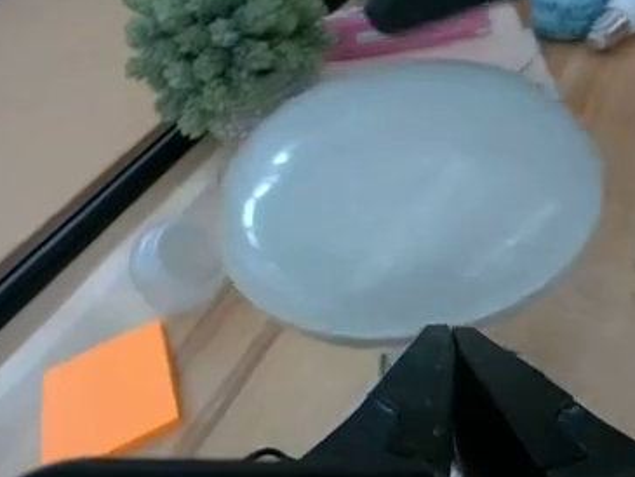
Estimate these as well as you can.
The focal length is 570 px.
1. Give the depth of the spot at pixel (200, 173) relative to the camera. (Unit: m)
0.468m
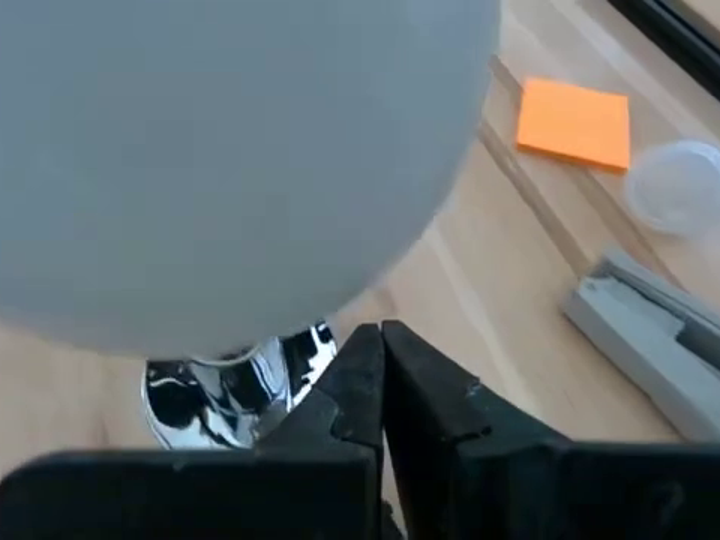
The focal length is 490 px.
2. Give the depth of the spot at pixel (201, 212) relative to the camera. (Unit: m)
0.080m
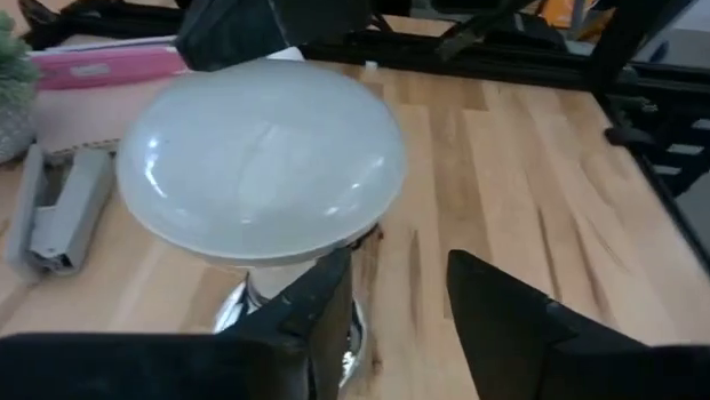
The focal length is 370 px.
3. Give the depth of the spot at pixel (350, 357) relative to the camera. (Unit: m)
0.243m
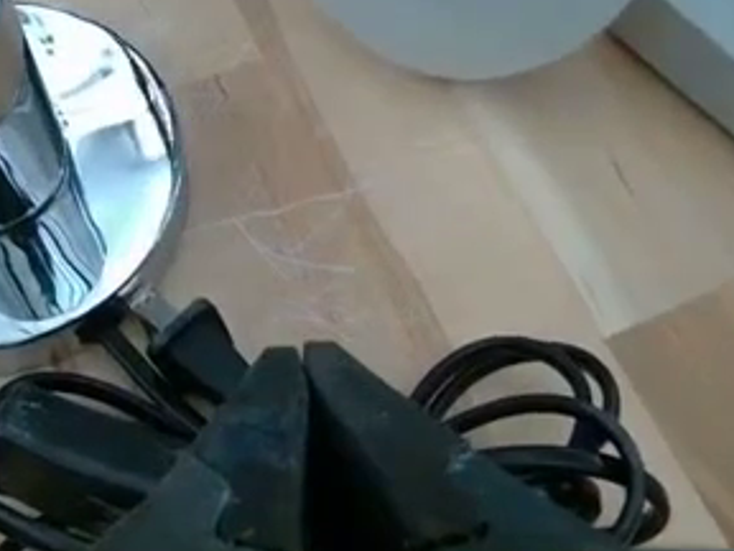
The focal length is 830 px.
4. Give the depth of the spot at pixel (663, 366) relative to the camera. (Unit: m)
0.216m
